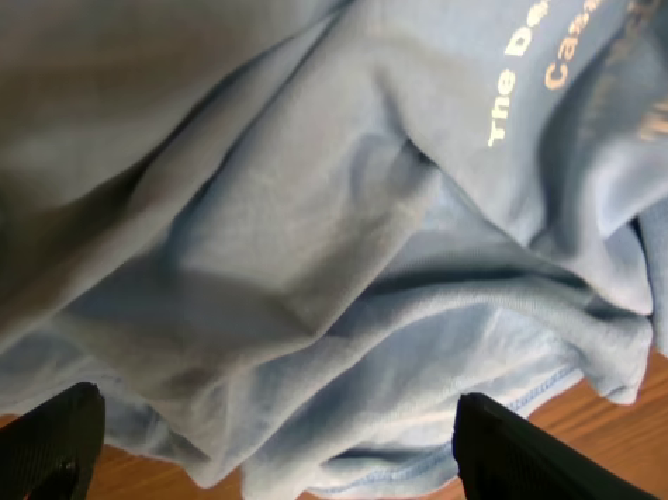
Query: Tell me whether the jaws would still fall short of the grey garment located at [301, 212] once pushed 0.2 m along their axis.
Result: No.
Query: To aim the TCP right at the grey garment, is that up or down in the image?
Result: Up.
